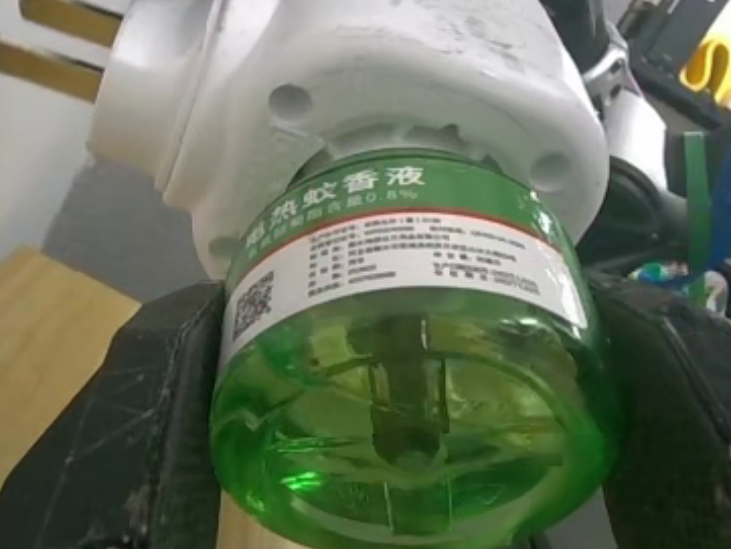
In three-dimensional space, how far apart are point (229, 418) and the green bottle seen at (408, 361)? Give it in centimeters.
Around 1.8 cm.
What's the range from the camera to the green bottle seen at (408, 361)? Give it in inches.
It's about 2.9 in away.
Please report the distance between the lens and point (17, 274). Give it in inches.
I'd estimate 19.6 in.
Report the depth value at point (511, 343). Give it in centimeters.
Estimated at 7.2 cm.
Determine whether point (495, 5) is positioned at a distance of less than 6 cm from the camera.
nope
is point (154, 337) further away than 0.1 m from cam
nope
